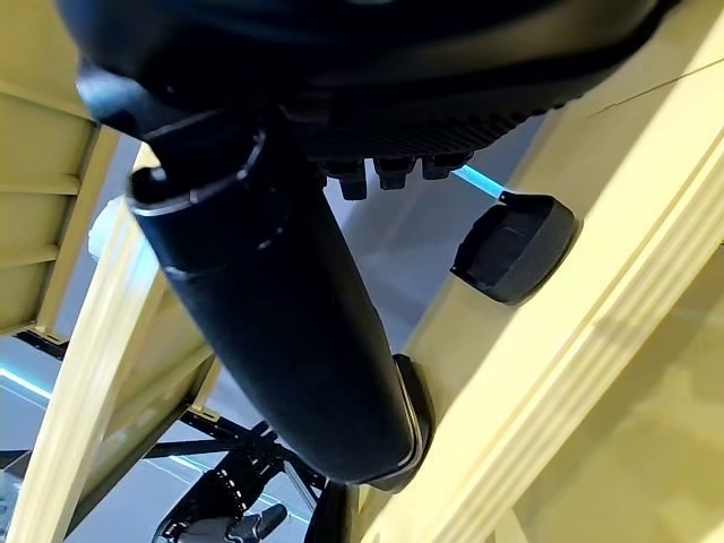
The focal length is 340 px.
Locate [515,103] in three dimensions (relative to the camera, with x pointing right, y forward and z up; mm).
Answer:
(48, 105, 53)

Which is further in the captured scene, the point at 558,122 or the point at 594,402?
the point at 558,122

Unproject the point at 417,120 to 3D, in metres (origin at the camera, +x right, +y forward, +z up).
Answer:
(0.016, 0.095, 0.044)

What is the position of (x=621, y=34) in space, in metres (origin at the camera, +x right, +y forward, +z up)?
(0.070, 0.091, 0.065)

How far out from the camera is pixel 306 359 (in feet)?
0.32

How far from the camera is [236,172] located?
71 millimetres

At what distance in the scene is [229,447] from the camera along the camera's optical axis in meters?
0.85

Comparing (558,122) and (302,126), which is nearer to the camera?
(302,126)

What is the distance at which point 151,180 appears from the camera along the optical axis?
0.07 meters

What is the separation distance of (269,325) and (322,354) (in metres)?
0.02

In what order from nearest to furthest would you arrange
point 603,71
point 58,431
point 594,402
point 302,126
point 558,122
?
point 302,126 < point 603,71 < point 594,402 < point 58,431 < point 558,122

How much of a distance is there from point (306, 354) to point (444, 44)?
0.09m

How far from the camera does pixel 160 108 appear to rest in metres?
0.07

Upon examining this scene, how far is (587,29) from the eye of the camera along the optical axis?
0.09m

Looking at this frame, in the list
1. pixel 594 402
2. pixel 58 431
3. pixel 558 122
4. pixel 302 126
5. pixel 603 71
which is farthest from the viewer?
pixel 558 122

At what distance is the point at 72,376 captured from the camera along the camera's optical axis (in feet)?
1.06

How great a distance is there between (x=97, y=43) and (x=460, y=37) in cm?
7.7

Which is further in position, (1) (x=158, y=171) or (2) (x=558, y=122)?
(2) (x=558, y=122)

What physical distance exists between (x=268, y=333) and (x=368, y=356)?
4.1 centimetres

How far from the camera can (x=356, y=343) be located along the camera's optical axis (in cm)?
10.6

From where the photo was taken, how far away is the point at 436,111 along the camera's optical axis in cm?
9.3

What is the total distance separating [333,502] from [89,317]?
0.51m

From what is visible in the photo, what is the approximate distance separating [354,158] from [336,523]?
64.0 centimetres
